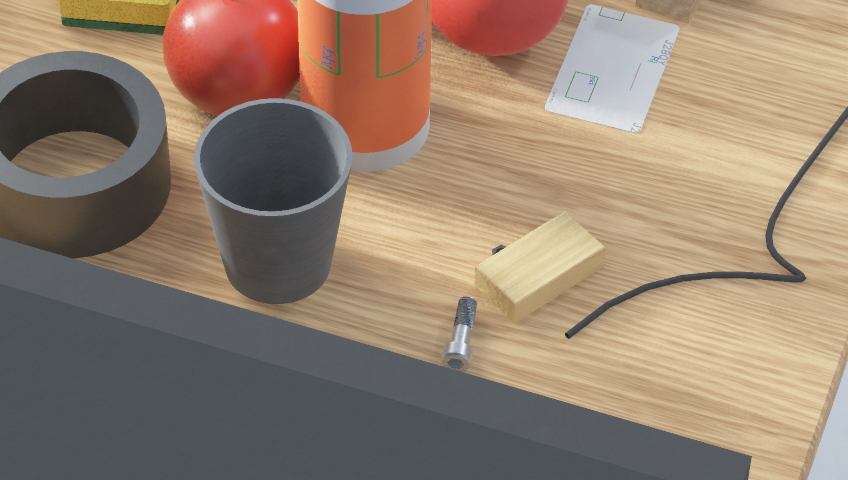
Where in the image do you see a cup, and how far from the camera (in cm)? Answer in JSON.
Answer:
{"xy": [274, 176], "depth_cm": 150.5}

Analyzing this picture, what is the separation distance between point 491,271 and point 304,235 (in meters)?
0.10

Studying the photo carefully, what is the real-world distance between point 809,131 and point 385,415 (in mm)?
593

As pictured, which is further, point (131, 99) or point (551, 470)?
point (131, 99)

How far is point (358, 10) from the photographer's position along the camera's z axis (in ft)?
4.80

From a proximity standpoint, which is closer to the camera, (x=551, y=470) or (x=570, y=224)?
(x=551, y=470)

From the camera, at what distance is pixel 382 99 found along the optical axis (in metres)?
1.51

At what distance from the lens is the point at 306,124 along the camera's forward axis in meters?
1.48

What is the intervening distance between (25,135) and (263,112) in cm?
15.4

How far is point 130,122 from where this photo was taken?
1544mm

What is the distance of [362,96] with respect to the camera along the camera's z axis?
1.51 meters

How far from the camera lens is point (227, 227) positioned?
1447mm

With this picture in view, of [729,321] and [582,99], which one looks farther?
[582,99]

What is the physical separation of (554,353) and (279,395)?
0.44m

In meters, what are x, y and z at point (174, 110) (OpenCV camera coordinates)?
(-0.135, -0.070, 1.582)

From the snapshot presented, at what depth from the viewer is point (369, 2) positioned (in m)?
1.46

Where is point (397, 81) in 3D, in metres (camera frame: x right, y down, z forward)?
(-0.014, -0.082, 1.508)

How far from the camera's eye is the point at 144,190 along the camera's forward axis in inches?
59.23
